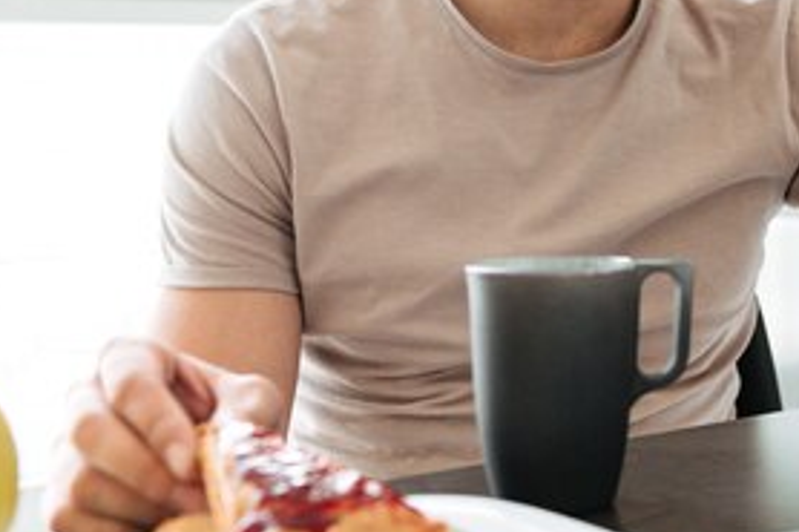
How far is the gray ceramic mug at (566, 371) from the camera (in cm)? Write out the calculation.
Opposite edges: (579, 257), (580, 519)
Real size: about 12.7 cm
Size in pixels = sqrt((580 - 579)^2 + (519 - 257)^2) = 262 px
Focal length: about 1660 px
Distance = focal length * real size / size in pixels = 1660 * 12.7 / 262 = 80.5 cm
